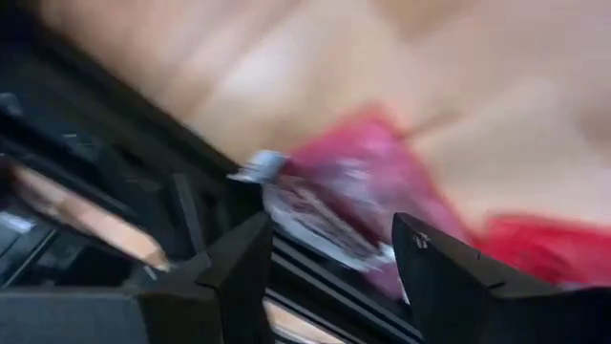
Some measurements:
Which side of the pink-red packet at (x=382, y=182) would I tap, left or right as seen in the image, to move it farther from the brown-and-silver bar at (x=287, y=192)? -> left
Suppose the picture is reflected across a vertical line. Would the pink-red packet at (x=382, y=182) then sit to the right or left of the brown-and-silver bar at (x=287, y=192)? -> left
